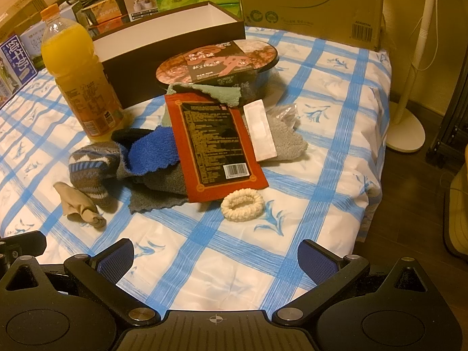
(1) What distance separates the dark grey cloth at (x=154, y=194) from the camera?
A) 7.8 in B) 13.6 in
Solution: B)
(2) i wonder if the cream scrunchie is wider than 3.7 in
A) No B) Yes
Solution: A)
(3) depth of the red snack packet
A) 13.2 in B) 8.3 in
Solution: A)
(4) What's the as-the-crow-flies distance from the pale green cloth at (x=216, y=91) to the lighter grey cloth at (x=287, y=142)?
A) 4.9 in B) 9.3 in
Solution: A)
(5) How far apart are the small white sachet at (x=259, y=129) and the cream scrunchie at (x=242, y=206) in real space, point to point?
A) 7.7 in B) 13.3 in C) 4.4 in
Solution: C)
(6) From this vantage point, how far off is the blue fluffy cloth at (x=151, y=150)?
A) 12.1 in B) 20.9 in C) 61.8 in D) 35.9 in
Solution: A)
